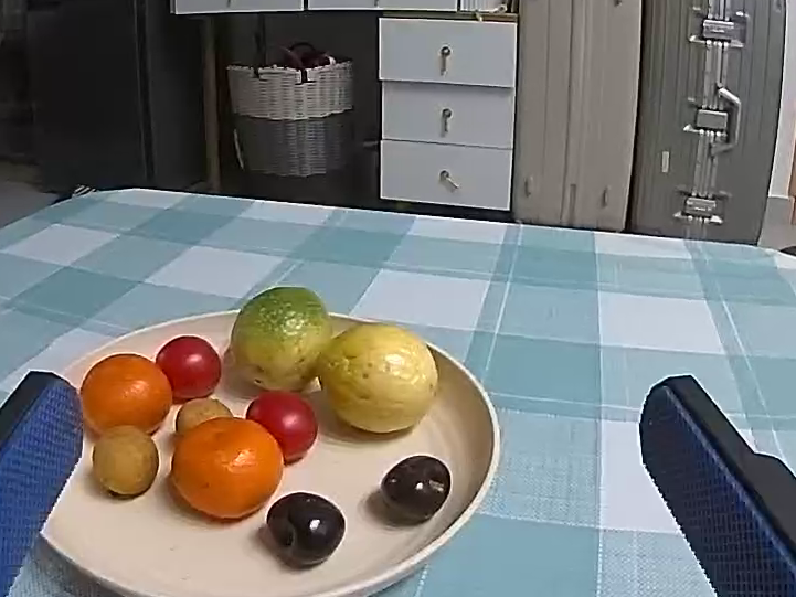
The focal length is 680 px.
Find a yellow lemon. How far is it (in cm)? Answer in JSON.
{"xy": [378, 379], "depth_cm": 26.8}
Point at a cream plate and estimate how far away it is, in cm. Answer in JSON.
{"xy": [166, 550], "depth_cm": 21.5}
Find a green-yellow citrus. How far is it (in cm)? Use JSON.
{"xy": [282, 337], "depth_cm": 30.0}
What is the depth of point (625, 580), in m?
0.199
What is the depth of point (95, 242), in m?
0.526
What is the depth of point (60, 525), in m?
0.208
